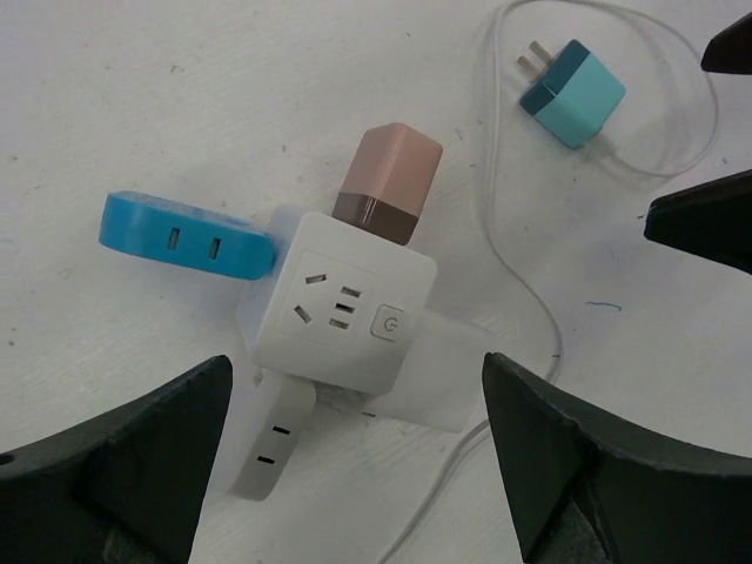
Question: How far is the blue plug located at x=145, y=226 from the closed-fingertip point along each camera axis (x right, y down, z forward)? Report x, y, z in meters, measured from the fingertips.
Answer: -0.066, -0.043, -0.007

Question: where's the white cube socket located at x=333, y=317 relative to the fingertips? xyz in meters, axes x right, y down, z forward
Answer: -0.010, -0.013, 0.020

